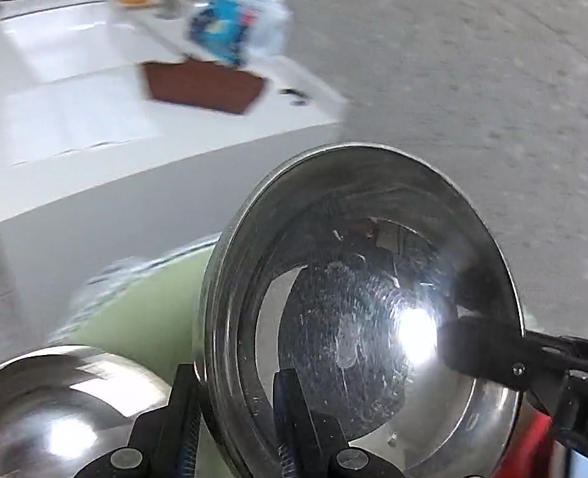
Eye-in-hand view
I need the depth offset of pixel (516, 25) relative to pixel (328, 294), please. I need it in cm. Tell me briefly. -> Behind pixel (328, 294), at a greater camera distance, sits pixel (516, 25), by 29.5 cm.
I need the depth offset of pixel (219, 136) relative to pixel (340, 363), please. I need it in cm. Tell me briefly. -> Behind pixel (340, 363), at a greater camera distance, sits pixel (219, 136), by 45.5 cm.
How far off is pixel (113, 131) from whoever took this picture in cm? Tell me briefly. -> The distance between the lens and pixel (113, 131) is 54.3 cm.
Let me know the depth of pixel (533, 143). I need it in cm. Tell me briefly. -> Looking through the camera, pixel (533, 143) is about 50.2 cm away.
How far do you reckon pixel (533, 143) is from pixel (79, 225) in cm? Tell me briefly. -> distance from pixel (533, 143) to pixel (79, 225) is roughly 62.3 cm
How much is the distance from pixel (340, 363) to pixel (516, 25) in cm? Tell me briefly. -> Taking depth into account, pixel (340, 363) and pixel (516, 25) are 53.2 cm apart.
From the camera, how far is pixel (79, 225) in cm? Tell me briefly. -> Along the camera's viewing axis, pixel (79, 225) is 48.6 cm out.
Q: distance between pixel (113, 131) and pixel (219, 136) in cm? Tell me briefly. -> The distance of pixel (113, 131) from pixel (219, 136) is about 15.7 cm.
